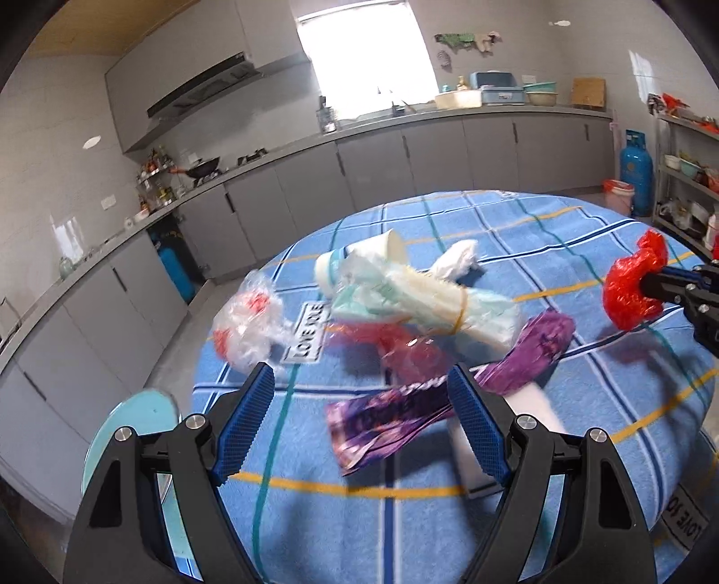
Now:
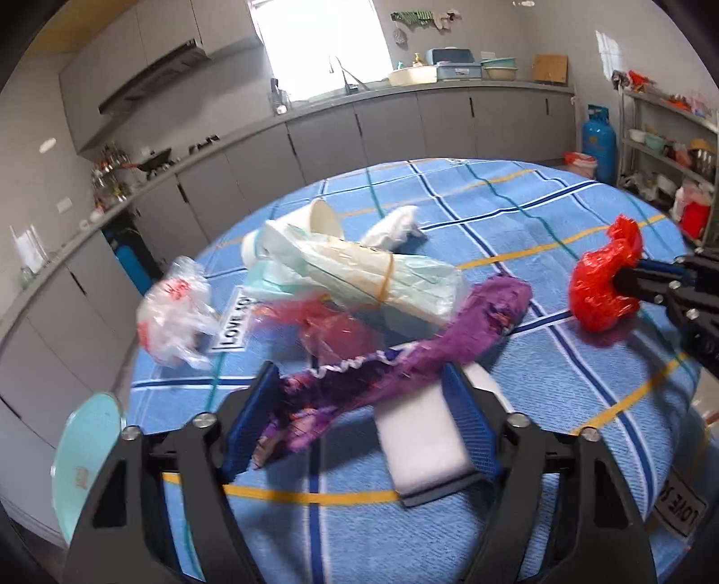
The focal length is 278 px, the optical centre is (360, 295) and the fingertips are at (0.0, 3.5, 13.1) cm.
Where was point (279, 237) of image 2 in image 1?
[367, 266]
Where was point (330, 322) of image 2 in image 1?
[412, 344]
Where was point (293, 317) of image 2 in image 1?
[371, 337]
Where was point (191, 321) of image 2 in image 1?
[269, 332]
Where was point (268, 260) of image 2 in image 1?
[355, 284]
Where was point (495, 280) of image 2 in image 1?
[546, 314]
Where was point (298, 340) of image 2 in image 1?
[376, 357]
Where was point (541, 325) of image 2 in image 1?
[581, 352]
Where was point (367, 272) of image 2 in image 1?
[446, 303]
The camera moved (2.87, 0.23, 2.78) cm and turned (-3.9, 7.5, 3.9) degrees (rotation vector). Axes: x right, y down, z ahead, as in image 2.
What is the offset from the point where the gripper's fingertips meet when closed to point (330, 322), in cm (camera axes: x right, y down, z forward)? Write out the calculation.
Match in image 1: (412, 344)
Lens distortion: small
Without the rotation = (412, 344) rotated by (3.9, -7.5, -3.9) degrees = (377, 322)
Parallax in x = 377 - 330 = 47 px
Pixels from centre = 377 - 360 = 17 px
Depth = (focal length * move right - pixels from centre * move ahead) / parallax = (278 * 2.87 - 17 * 2.78) / 47 = (797.86 - 47.26) / 47 = 750.6 / 47 = 16.0 cm
Right of the camera = (x - centre x) * depth / focal length = (330 - 360) * 16.0 / 278 = -1.7 cm
Down from the camera = (y - centre y) * depth / focal length = (322 - 295) * 16.0 / 278 = 1.6 cm
From the fingertips = (right, down, depth) - fingertips = (-1.7, 1.6, 16.0) - (0.0, 3.5, 13.1) = (-1.7, -1.9, 2.9) cm
Would closing now pinch that exact spot? no
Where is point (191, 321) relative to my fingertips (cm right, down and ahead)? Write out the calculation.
Match in image 1: (269, 332)
Lens distortion: too large to triangulate
Depth by eye ~ 18.5 cm
Right of the camera ~ -13.0 cm
Down from the camera ~ 2.0 cm
From the fingertips = (right, down, depth) - fingertips = (-13.0, 2.0, 18.5) - (0.0, 3.5, 13.1) = (-13.0, -1.5, 5.4) cm
Would closing now pinch that exact spot? no
